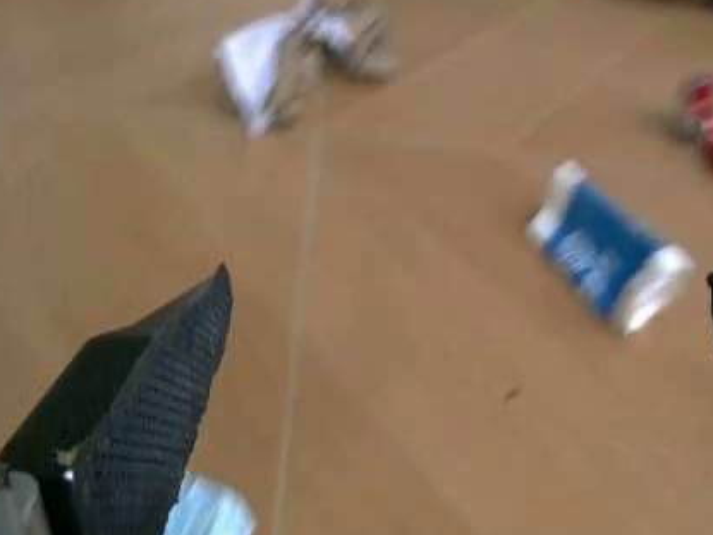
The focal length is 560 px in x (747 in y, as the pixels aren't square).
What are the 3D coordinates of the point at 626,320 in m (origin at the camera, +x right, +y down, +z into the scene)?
(0.230, 0.034, 0.447)

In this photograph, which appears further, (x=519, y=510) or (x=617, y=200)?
(x=617, y=200)

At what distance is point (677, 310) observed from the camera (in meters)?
0.475

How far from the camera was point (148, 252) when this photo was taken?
18.99 inches

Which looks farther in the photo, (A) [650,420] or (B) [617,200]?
(B) [617,200]

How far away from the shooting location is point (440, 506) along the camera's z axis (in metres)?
0.368

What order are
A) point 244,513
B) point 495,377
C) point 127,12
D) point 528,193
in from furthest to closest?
point 127,12
point 528,193
point 495,377
point 244,513

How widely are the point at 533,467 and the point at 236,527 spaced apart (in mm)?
206

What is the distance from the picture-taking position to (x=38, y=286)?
0.457 meters

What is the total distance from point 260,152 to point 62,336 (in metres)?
0.219

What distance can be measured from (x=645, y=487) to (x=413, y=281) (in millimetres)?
219

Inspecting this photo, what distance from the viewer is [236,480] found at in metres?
0.374

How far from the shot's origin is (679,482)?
383 millimetres

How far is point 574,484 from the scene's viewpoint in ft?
1.244

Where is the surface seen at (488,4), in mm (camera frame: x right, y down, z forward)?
(192, -283, 780)

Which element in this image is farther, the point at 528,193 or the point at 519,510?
the point at 528,193

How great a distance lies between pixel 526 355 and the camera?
1.449 feet

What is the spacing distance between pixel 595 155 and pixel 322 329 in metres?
0.357

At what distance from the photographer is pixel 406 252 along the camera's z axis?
0.499 metres

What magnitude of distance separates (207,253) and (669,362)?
401mm

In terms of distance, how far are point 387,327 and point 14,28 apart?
1.681ft

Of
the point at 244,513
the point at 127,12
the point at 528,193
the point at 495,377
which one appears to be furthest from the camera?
the point at 127,12

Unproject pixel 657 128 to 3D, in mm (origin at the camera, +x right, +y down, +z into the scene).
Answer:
(366, -127, 637)
